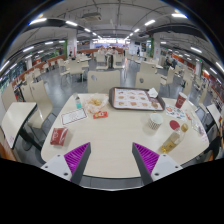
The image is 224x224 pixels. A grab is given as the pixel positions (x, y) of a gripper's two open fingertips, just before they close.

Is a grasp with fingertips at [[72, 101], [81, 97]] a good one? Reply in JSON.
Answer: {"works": true}

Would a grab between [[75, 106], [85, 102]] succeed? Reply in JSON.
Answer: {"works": false, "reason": "misses"}

